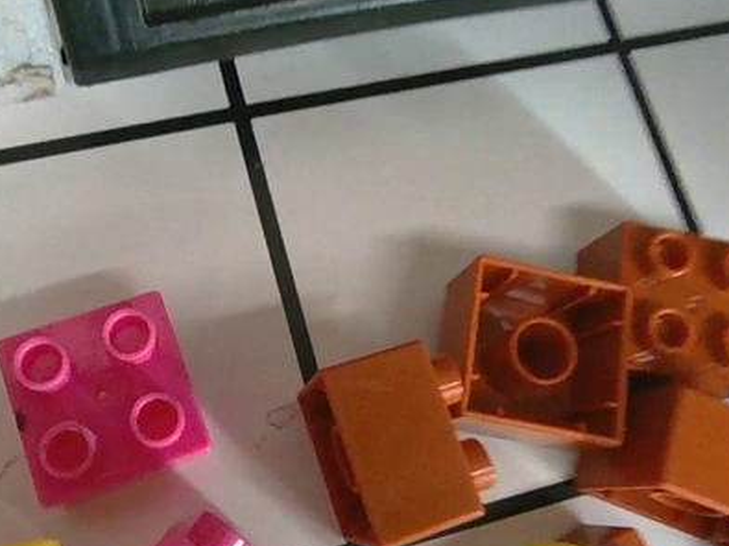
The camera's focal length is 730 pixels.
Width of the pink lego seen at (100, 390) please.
about 3.1 centimetres

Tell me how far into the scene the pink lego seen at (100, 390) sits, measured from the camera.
about 13.2 centimetres

